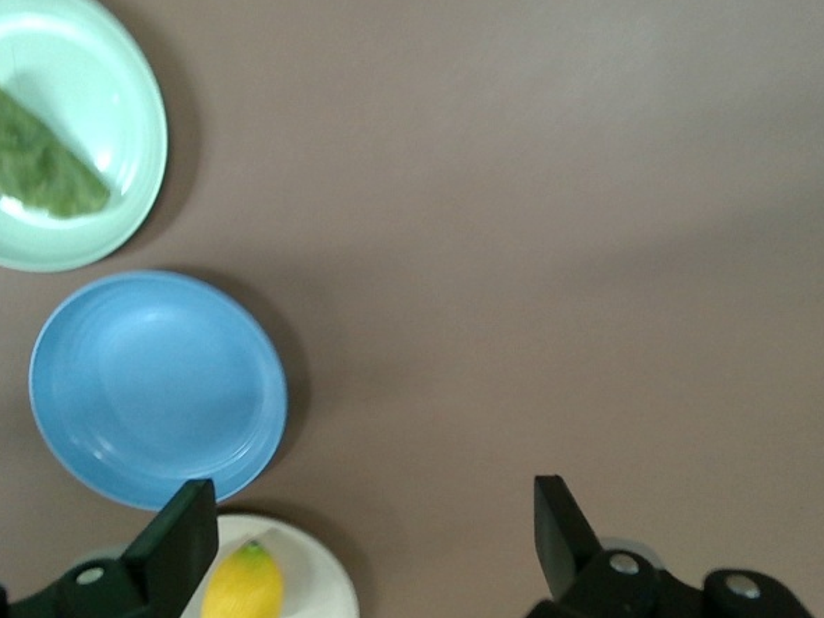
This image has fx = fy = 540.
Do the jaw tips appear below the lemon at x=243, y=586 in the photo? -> no
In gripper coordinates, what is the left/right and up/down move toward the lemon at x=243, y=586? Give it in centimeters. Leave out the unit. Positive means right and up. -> (-12.4, -21.1)
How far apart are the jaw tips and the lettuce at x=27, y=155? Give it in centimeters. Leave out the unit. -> 36.8
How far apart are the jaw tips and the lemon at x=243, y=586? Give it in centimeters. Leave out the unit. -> 34.7
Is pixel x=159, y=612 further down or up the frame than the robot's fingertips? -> down
